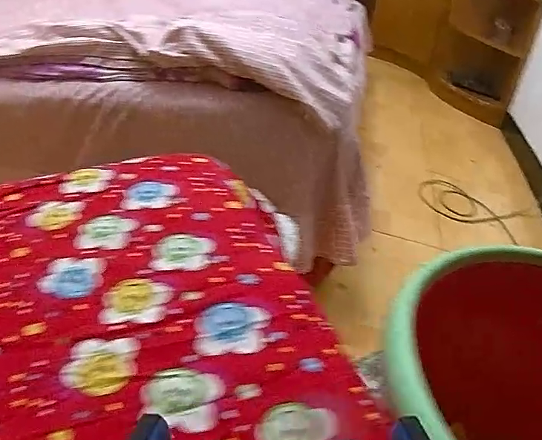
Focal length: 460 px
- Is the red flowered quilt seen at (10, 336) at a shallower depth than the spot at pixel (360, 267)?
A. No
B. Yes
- B.
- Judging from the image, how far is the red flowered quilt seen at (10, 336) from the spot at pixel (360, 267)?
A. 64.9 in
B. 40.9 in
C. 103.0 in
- B.
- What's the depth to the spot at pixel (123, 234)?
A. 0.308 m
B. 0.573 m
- A.
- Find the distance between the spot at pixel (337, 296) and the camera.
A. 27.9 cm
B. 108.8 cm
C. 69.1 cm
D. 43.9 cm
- B.
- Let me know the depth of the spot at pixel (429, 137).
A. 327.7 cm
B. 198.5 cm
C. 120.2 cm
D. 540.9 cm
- B.
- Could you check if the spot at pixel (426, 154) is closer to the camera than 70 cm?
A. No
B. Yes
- A.
